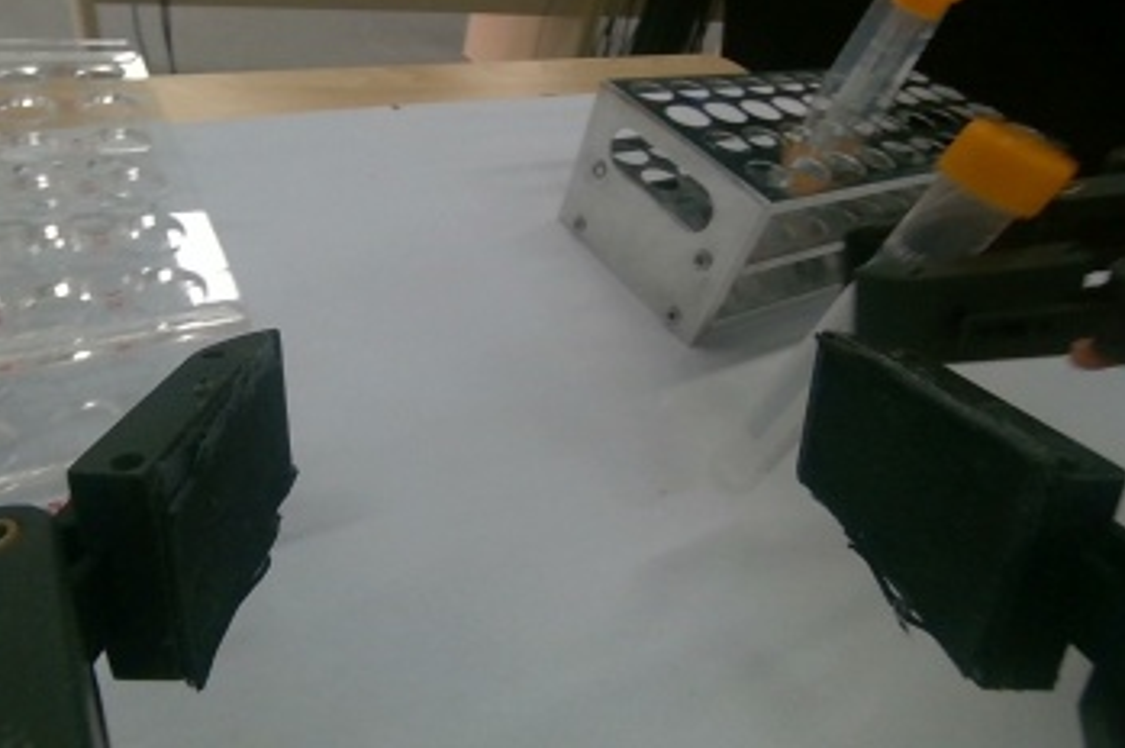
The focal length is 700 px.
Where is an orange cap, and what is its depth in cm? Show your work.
Location: (1004, 162)
Edge pixels: (957, 136), (1054, 194)
Size in the image = sqrt((1054 - 957)^2 + (194 - 136)^2) = 113 px
Actual size ≈ 2.0 cm
Distance from the camera = focal length * actual size / size in the image = 700 * 2.0 / 113 = 12.4 cm
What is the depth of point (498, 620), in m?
0.197
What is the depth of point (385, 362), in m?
0.262
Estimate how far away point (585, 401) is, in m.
0.267
